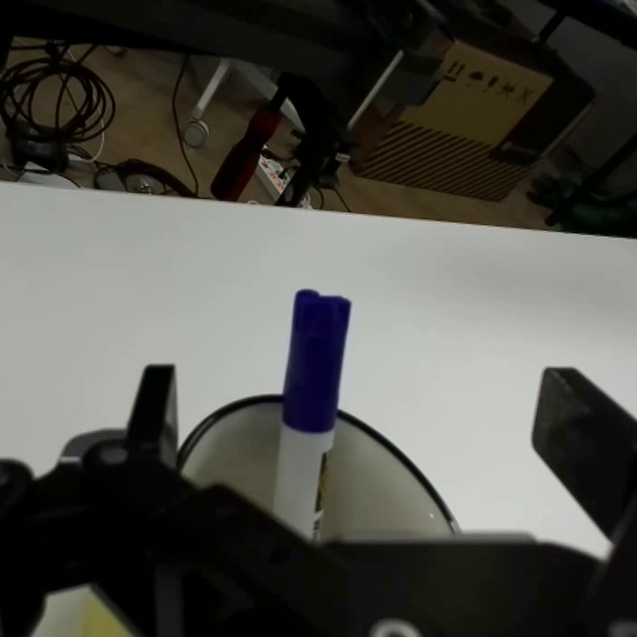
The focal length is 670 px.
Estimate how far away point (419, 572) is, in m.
0.09
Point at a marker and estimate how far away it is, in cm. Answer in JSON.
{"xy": [318, 311], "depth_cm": 18.3}
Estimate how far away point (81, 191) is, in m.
0.35
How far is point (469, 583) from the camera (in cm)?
8.8
